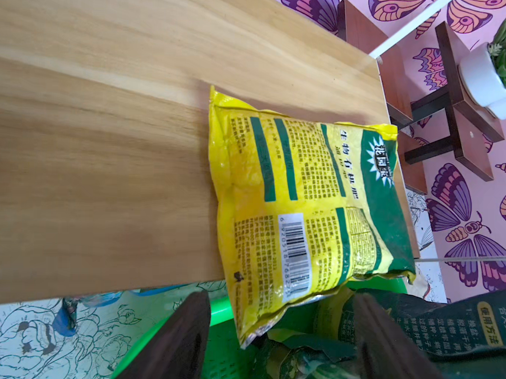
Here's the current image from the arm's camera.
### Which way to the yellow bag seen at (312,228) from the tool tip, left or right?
right

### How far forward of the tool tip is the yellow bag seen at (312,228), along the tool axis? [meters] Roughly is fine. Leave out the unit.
0.04

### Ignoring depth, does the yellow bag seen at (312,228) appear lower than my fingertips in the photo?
no

